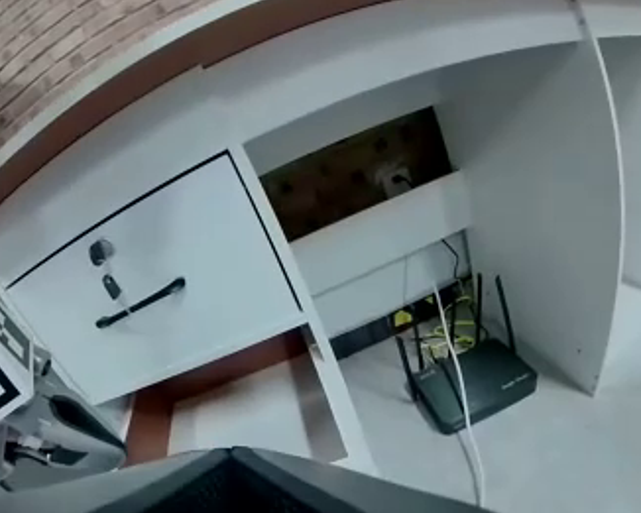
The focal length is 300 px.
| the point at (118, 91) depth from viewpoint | 18cm |
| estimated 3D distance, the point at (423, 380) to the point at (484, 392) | 14cm |
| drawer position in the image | (244, 388) |
